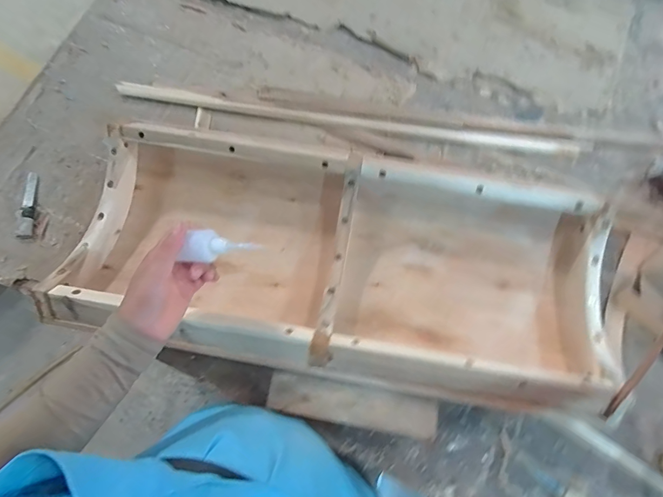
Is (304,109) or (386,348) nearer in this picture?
(386,348)

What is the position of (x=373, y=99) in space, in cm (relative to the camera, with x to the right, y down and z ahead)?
(7.2, -25.3, 62.8)

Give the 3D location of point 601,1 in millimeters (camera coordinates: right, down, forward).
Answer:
(492, -450, 671)

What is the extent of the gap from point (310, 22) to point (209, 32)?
0.185 m

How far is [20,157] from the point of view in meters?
0.614

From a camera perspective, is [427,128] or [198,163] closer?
[198,163]

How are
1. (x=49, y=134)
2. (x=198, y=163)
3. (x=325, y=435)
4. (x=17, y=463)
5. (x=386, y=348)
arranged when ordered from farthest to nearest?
(x=49, y=134) → (x=198, y=163) → (x=325, y=435) → (x=386, y=348) → (x=17, y=463)

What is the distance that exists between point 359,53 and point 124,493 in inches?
26.65

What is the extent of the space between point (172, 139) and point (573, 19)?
0.722 m

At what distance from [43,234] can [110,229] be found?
0.133 m

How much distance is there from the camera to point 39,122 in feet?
2.012

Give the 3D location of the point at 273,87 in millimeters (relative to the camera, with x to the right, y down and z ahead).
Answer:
(-99, -274, 628)

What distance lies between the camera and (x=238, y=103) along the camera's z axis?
2.016 feet

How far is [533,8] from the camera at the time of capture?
2.199 feet

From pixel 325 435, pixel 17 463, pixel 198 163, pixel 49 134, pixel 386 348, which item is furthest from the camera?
pixel 49 134

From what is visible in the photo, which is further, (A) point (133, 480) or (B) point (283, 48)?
(B) point (283, 48)

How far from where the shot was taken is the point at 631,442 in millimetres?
493

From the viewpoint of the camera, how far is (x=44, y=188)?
0.595 meters

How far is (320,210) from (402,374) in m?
0.261

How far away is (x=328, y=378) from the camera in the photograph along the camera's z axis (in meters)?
0.442

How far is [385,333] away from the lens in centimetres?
49.3

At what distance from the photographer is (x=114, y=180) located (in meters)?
0.530

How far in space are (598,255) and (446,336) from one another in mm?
235
